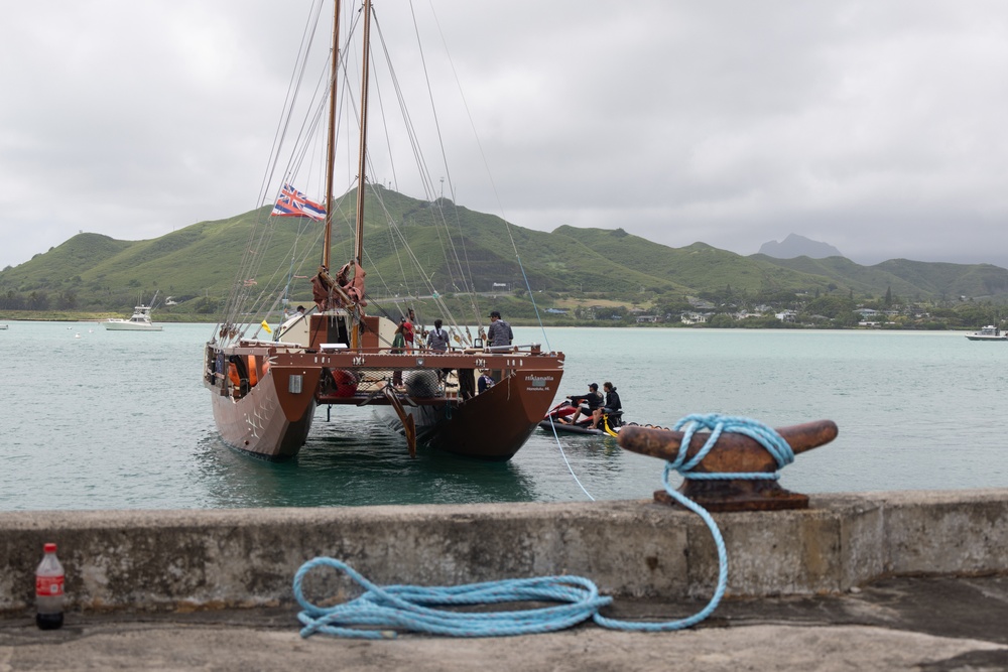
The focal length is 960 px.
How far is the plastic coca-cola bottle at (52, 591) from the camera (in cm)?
414.5
